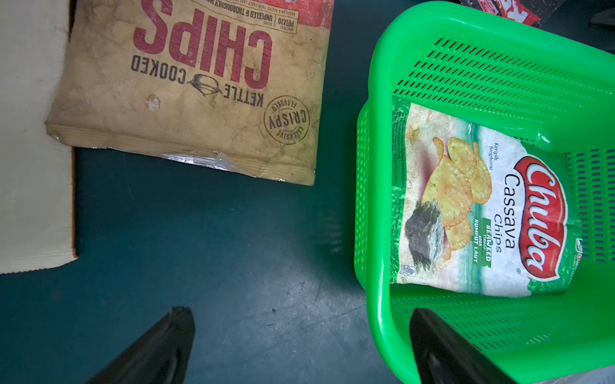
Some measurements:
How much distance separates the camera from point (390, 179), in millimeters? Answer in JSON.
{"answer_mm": 154}

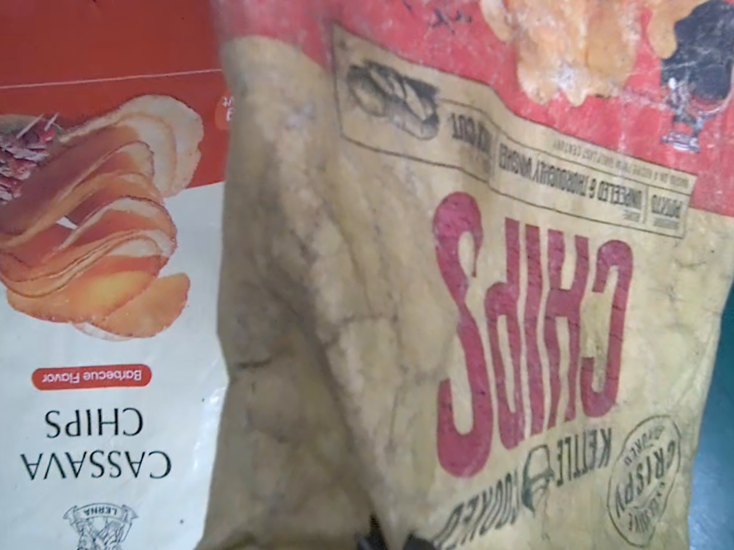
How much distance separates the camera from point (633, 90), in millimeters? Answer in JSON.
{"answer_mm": 146}

